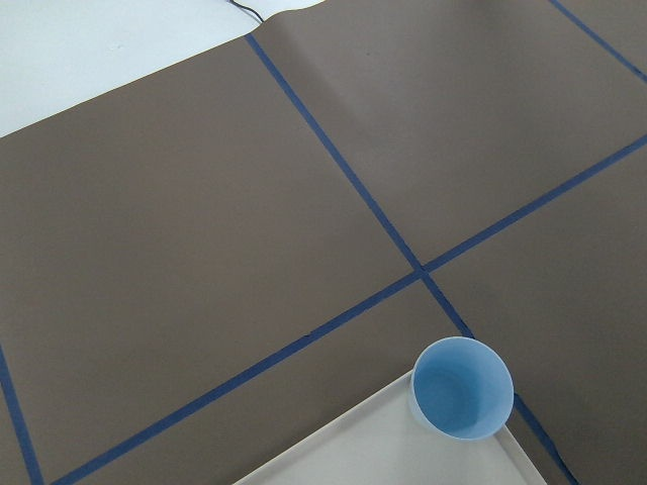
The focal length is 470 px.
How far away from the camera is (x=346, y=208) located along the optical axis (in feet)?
1.696

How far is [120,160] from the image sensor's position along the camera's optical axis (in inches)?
21.45

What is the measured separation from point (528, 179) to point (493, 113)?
0.097 metres

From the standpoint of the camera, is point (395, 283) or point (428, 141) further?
point (428, 141)

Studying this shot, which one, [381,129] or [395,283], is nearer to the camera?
[395,283]

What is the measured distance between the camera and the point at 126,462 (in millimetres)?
413

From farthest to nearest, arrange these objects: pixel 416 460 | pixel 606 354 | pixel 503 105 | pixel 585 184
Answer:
pixel 503 105
pixel 585 184
pixel 606 354
pixel 416 460

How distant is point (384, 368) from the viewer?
1.460 feet

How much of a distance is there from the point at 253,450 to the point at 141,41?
663 mm

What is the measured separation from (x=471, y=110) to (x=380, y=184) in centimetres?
15.6

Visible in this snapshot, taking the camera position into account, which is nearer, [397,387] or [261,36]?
[397,387]

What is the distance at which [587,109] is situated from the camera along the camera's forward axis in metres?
0.572

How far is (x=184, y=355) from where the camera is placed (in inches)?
17.78

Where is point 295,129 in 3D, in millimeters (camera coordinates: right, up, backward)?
(-34, 138, -562)

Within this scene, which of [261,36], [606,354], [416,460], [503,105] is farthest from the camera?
[261,36]

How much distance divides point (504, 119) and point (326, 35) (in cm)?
25.7

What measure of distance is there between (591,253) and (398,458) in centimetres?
29.2

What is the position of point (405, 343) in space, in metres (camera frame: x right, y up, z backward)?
(0.079, -0.095, -0.455)

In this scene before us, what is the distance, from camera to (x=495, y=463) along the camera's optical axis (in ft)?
1.342

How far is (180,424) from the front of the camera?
425 mm

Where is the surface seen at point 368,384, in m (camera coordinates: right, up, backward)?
(0.041, -0.130, -0.439)

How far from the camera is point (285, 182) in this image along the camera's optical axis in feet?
1.744

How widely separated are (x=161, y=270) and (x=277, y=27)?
1.193 ft
